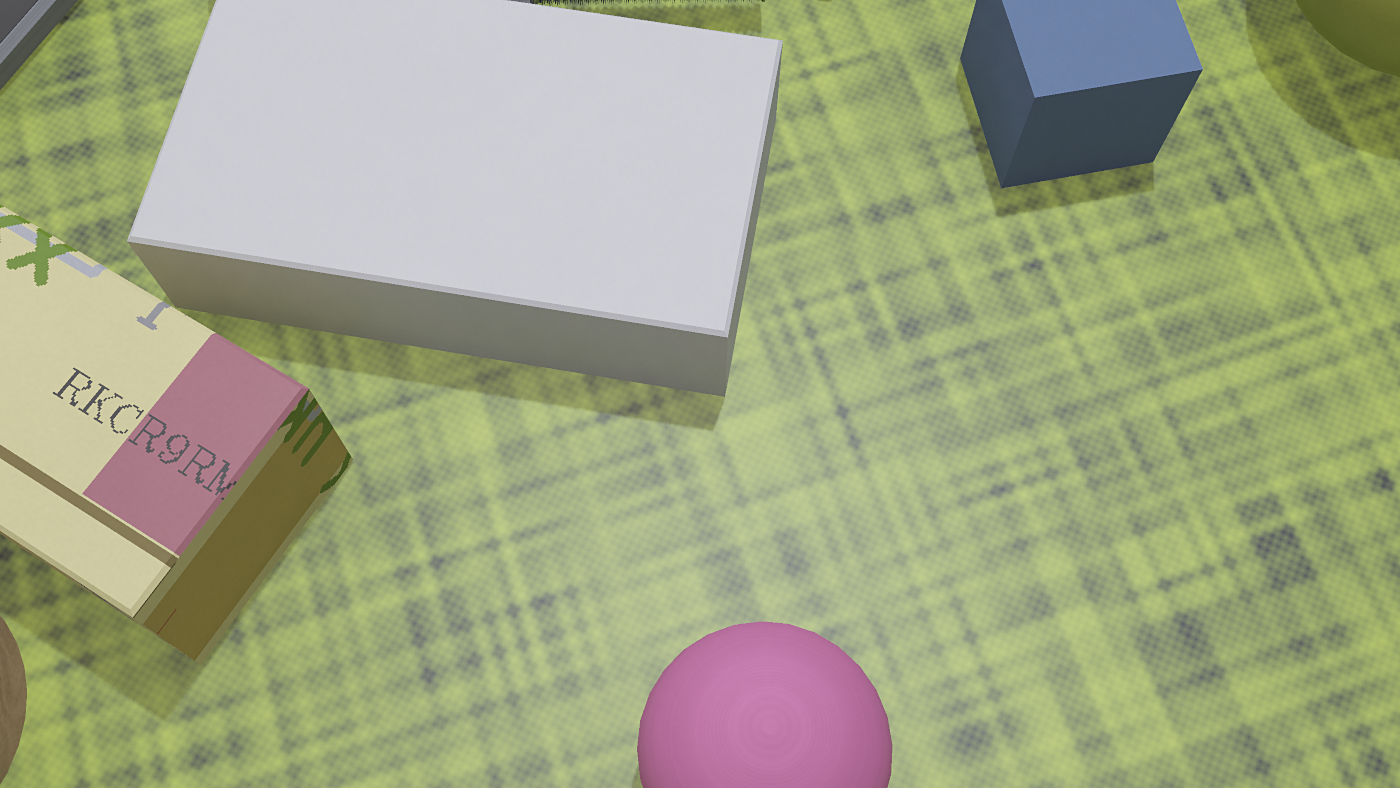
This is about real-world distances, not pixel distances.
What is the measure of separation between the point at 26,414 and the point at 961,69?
195mm

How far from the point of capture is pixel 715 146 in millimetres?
272

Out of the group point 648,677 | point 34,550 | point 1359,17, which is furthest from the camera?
point 1359,17

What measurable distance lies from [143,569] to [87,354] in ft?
0.13

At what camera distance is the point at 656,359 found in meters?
0.27

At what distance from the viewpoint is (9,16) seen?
0.31m

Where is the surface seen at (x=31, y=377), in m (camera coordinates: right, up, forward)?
(-0.112, 0.003, 0.246)

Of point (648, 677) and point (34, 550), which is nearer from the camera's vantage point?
point (34, 550)

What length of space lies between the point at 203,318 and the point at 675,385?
0.09 metres

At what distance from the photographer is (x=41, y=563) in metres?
0.27

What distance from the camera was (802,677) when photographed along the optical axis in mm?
224

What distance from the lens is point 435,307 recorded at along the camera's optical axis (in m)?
0.27

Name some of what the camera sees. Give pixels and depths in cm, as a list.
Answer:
- ball [764,715]: 21.9 cm
- cube [1076,83]: 27.3 cm

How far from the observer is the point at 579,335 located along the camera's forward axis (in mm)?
268

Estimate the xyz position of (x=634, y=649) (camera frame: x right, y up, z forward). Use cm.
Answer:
(-1.2, -4.6, 26.5)

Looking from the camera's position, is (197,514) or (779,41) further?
(779,41)

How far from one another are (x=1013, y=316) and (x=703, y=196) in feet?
0.22

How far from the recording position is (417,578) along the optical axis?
270 millimetres
